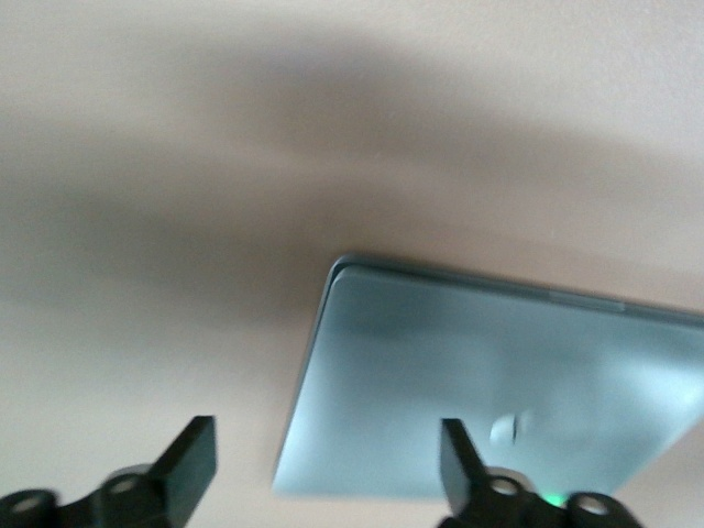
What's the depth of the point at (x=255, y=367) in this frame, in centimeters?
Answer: 25.9 cm
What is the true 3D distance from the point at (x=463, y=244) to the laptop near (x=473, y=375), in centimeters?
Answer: 9.7 cm
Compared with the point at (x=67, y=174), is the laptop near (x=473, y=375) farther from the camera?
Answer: yep
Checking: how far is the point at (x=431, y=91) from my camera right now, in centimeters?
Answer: 18.5 cm
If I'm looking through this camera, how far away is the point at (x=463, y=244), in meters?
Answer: 0.230 m
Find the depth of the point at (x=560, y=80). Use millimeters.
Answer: 189 mm
